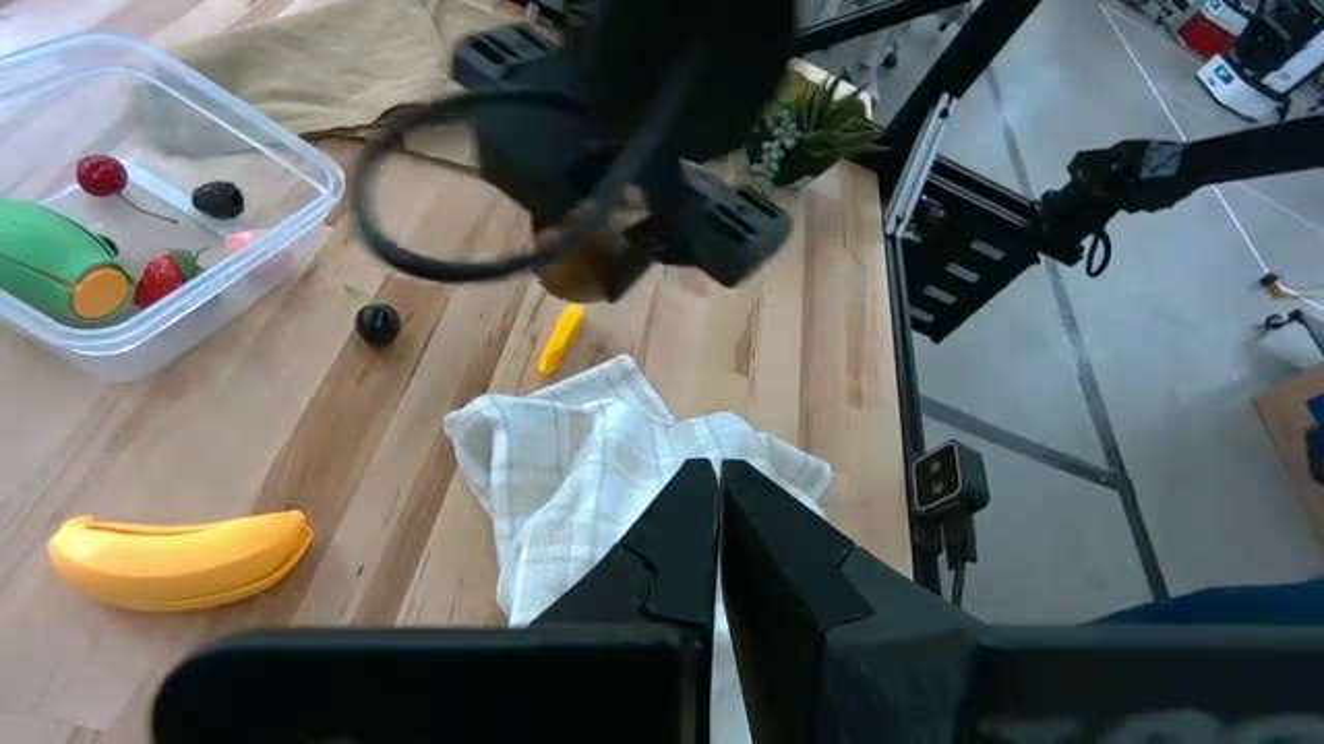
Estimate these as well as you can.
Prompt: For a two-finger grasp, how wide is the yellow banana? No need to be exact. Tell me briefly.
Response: The yellow banana: about 4 cm.

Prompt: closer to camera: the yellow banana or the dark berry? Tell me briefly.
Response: The yellow banana, it seems.

